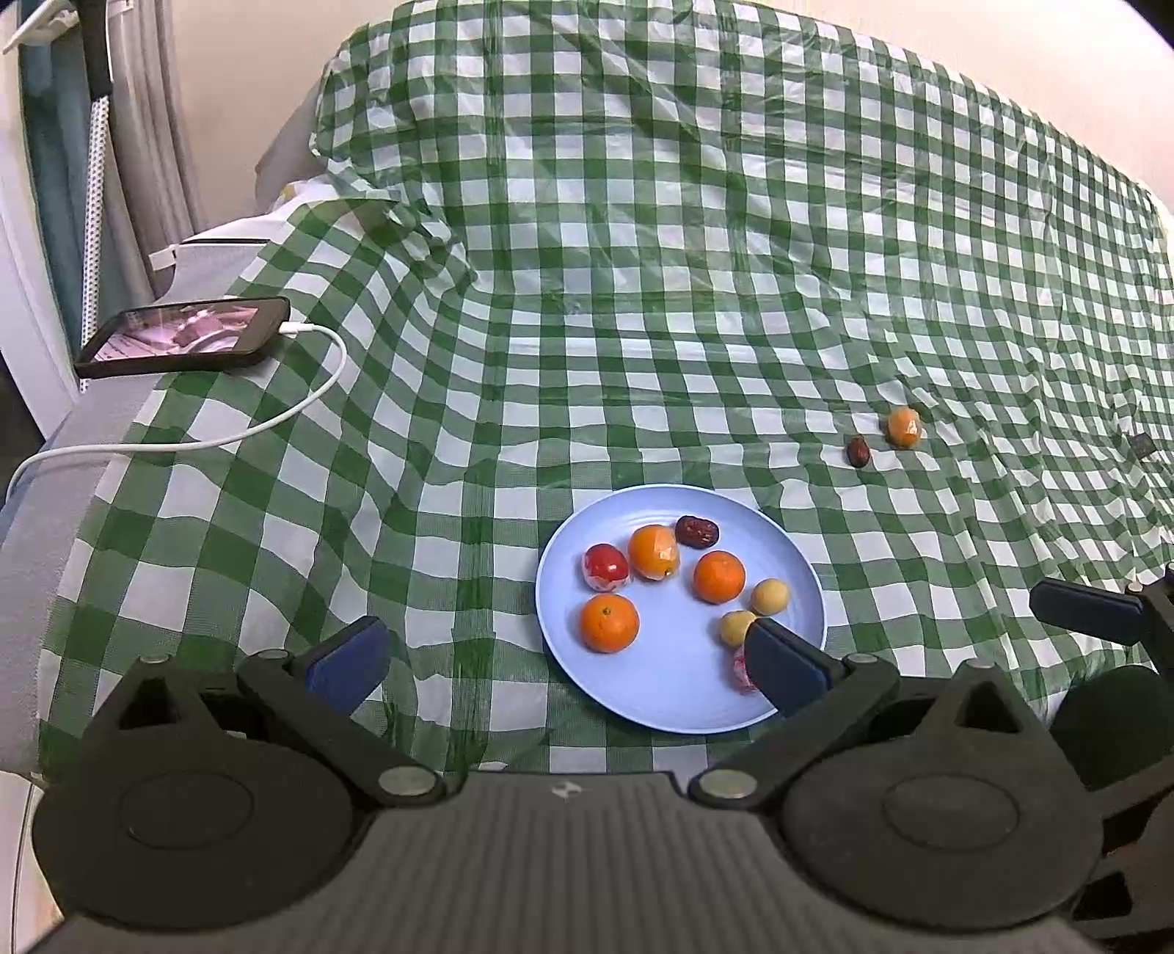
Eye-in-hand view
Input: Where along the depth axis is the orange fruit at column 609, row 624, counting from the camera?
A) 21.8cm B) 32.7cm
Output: B
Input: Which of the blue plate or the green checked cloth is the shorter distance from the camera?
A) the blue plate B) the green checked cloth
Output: A
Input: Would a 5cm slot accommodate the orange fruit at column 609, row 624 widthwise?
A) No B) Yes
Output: B
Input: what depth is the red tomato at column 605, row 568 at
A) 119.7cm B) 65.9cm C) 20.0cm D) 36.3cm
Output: D
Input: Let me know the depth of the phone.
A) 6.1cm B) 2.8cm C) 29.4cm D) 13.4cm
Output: C
